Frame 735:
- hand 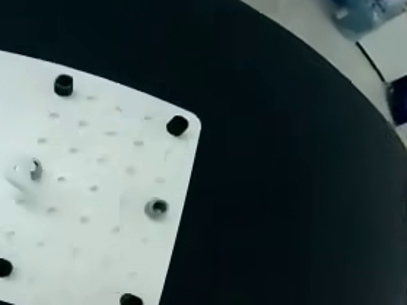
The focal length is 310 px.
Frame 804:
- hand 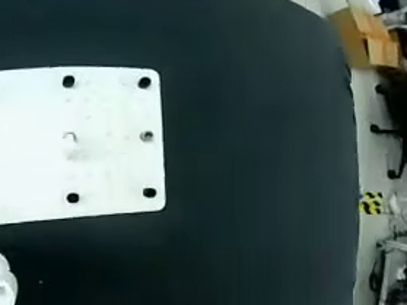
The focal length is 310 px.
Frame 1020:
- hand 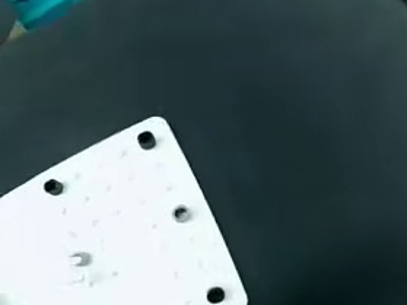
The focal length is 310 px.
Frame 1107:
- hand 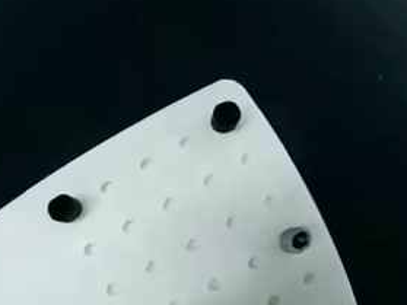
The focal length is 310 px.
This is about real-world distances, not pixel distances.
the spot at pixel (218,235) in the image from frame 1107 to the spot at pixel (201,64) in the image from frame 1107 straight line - 8.7 centimetres.
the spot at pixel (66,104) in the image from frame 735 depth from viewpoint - 18.6 centimetres.
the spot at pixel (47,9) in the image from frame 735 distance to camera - 21.2 centimetres.
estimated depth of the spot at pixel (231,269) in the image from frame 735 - 21.5 centimetres.
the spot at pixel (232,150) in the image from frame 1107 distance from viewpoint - 13.9 centimetres.
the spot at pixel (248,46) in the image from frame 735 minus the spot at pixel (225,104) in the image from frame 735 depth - 4.4 centimetres.
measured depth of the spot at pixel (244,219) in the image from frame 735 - 23.3 centimetres.
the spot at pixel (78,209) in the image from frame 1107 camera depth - 12.0 centimetres.
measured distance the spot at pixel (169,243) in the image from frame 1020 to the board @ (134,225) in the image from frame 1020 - 2.8 centimetres.
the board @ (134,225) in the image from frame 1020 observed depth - 21.1 centimetres.
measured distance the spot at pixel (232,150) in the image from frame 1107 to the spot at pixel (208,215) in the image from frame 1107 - 3.1 centimetres.
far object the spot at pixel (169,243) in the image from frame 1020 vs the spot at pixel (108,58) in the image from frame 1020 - The spot at pixel (108,58) in the image from frame 1020.
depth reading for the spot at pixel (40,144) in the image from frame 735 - 17.0 centimetres.
